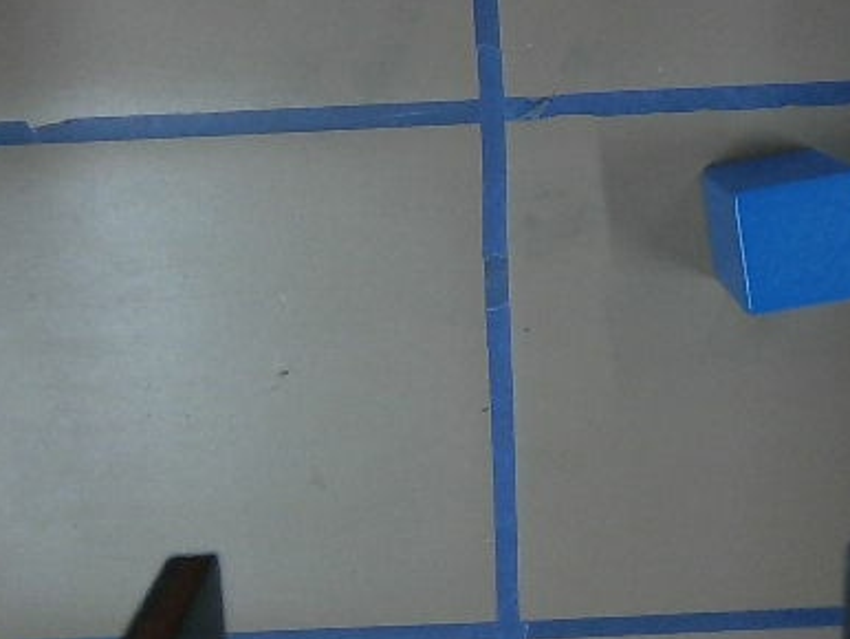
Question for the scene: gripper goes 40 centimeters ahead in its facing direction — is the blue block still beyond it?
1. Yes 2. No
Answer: 2.
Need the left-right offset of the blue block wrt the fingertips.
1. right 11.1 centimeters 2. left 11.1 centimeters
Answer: 1.
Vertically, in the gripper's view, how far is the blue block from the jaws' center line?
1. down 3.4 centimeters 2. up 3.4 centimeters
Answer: 2.
